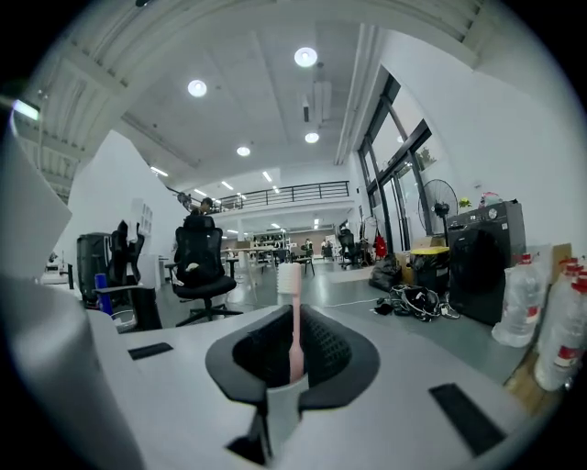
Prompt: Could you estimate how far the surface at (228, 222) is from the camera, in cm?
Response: 671.6

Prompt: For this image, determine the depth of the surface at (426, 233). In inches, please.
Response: 86.1

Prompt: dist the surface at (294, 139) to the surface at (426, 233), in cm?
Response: 601.7

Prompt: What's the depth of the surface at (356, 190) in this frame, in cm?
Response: 530.8

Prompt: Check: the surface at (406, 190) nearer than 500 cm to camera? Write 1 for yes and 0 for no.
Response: 1

